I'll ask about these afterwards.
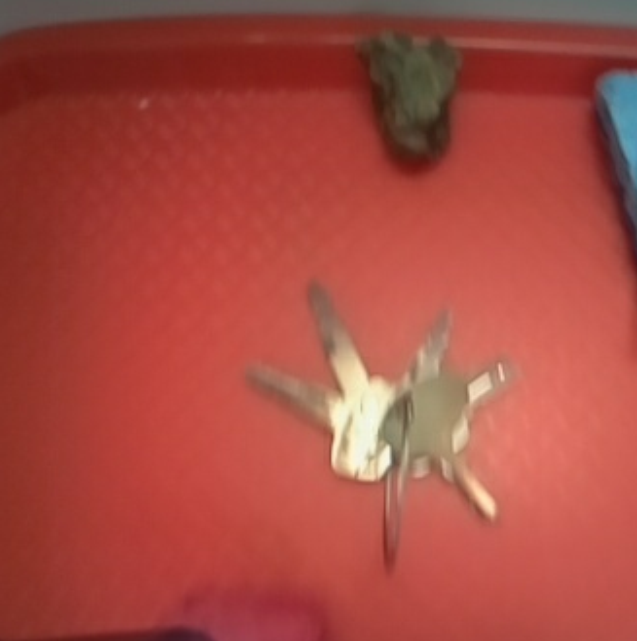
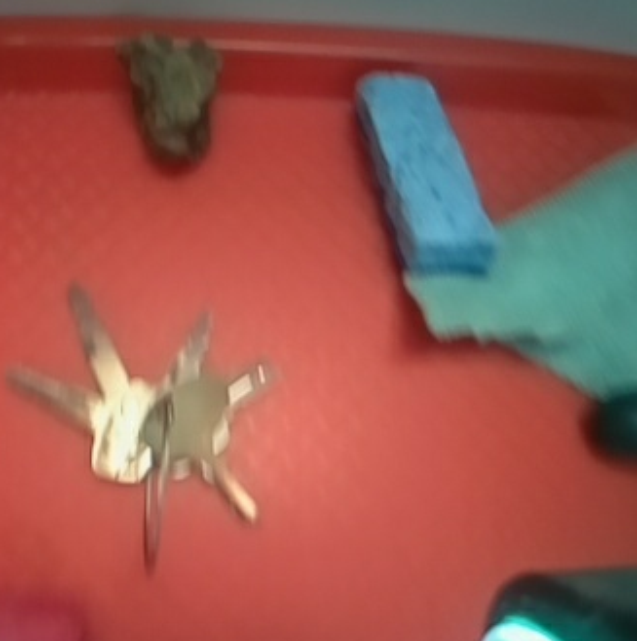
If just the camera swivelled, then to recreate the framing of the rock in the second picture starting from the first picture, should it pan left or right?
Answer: right
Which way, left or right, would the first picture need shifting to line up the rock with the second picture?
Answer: left
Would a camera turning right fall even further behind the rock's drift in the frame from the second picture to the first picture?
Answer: no
